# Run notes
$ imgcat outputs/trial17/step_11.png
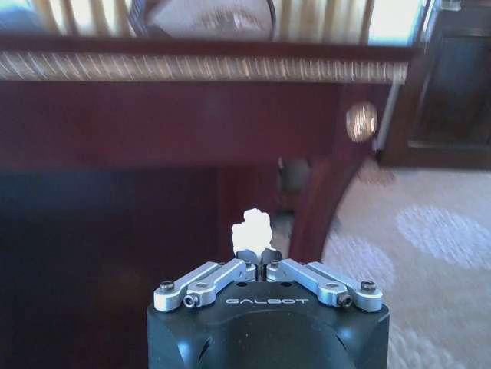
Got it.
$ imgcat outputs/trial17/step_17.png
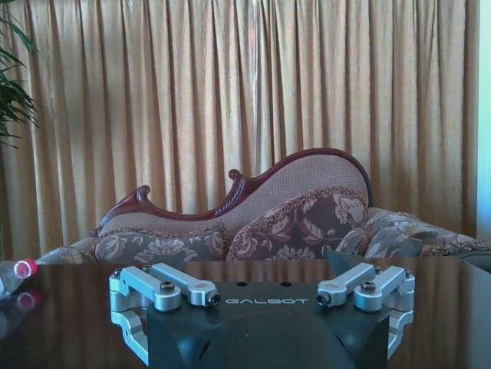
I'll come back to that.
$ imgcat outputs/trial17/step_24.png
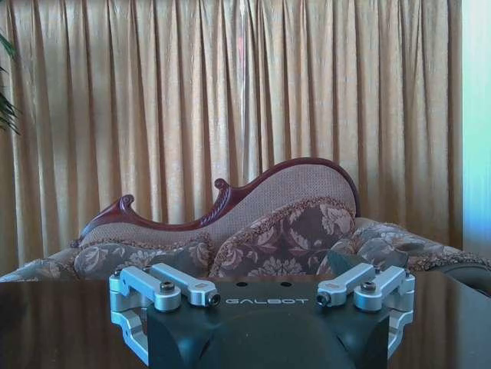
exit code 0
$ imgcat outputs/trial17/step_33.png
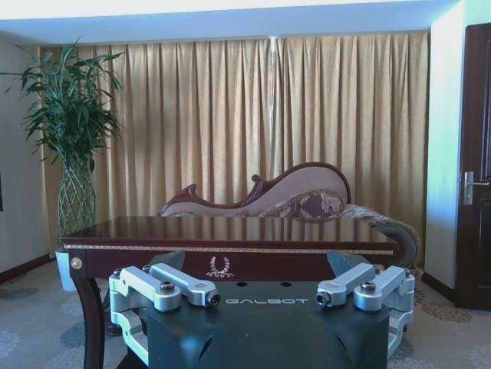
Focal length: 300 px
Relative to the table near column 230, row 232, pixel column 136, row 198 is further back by 2148 mm.
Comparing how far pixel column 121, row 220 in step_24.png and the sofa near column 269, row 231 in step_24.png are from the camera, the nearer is the sofa near column 269, row 231 in step_24.png.
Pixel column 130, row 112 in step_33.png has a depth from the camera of 3241 mm.
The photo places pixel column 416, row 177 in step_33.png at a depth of 3086 mm.
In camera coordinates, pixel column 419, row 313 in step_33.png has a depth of 2127 mm.
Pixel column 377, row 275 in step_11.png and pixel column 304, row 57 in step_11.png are 996 mm apart.
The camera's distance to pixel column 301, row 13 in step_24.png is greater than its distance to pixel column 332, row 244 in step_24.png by 836 mm.
